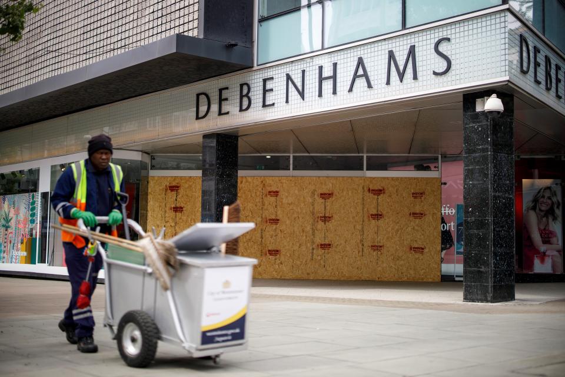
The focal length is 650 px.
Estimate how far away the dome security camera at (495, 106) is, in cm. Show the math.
Edges: (494, 93), (494, 116)
Real size ~ 34.2 cm
Size in pixels = 116 - 93 = 23 px
Depth = focal length * real size / size in pixels = 650 * 34.2 / 23 = 966.5 cm
